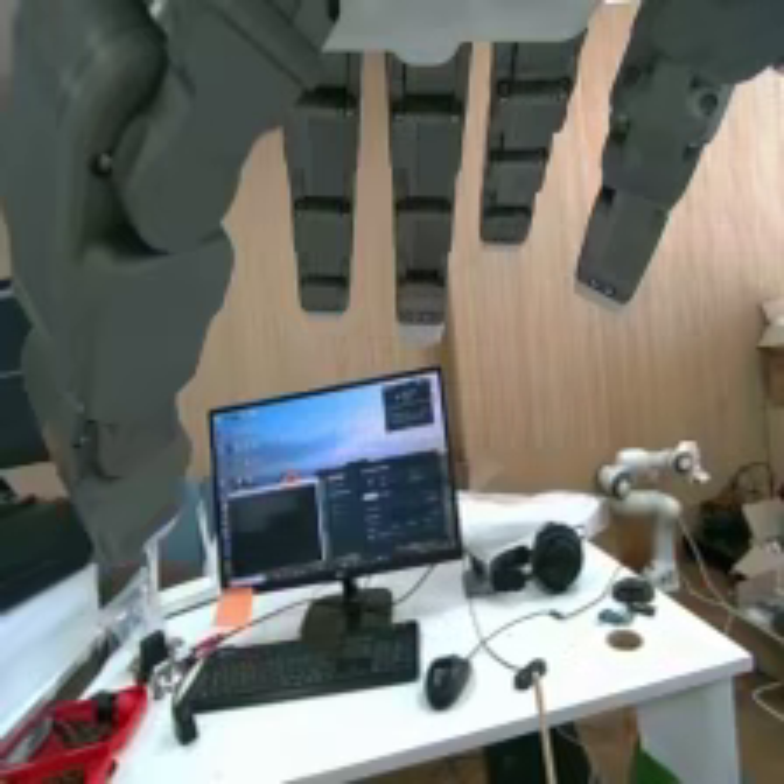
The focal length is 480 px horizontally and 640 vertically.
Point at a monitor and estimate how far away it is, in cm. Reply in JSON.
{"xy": [337, 484], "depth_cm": 106.1}
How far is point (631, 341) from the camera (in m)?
2.81
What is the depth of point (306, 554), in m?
1.05
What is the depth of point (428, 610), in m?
1.04
